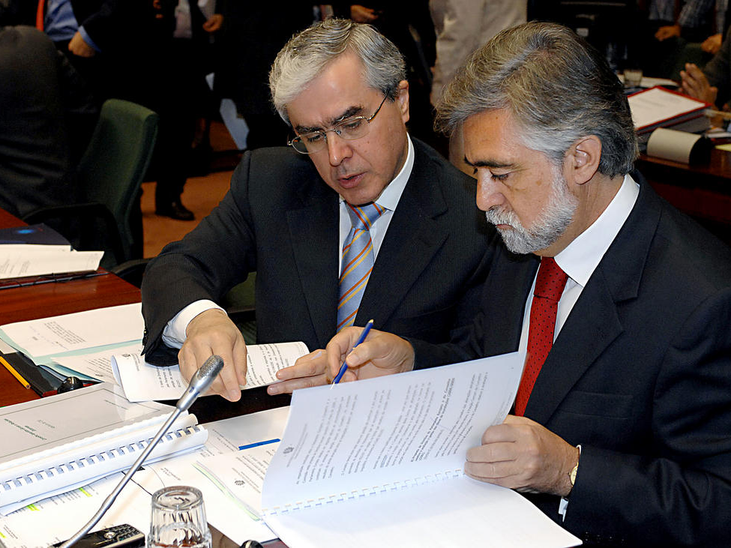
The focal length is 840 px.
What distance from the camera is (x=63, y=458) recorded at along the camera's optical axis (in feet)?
4.21

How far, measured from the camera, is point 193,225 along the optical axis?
5611 millimetres

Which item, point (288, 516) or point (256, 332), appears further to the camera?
point (256, 332)

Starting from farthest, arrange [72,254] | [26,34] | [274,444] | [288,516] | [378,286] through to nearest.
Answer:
[26,34] > [72,254] > [378,286] > [274,444] > [288,516]

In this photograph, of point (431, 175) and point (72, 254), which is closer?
point (431, 175)

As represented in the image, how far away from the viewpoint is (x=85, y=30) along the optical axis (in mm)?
5012

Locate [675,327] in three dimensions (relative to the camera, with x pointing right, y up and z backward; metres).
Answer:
(0.51, -0.09, -1.38)

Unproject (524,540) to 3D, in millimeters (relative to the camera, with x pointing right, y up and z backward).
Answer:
(222, -371, -1167)

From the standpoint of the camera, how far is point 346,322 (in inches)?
79.3

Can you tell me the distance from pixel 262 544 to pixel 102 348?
834 mm

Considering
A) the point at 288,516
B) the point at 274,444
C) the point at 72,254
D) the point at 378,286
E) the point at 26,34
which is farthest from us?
the point at 26,34

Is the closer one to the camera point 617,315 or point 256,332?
point 617,315

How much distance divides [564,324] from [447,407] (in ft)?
1.20

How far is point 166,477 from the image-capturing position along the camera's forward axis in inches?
51.7

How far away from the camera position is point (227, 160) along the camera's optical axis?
730 cm

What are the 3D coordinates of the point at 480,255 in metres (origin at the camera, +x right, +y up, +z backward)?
(0.27, 0.04, -1.95)

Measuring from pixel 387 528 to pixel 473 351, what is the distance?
0.73 m

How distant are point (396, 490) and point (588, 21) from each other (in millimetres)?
5251

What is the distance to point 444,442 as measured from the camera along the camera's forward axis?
129 centimetres

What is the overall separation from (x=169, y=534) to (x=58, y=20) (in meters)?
4.90

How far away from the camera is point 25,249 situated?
2.46m

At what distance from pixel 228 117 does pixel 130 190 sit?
3889mm

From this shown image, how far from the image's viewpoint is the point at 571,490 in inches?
53.2
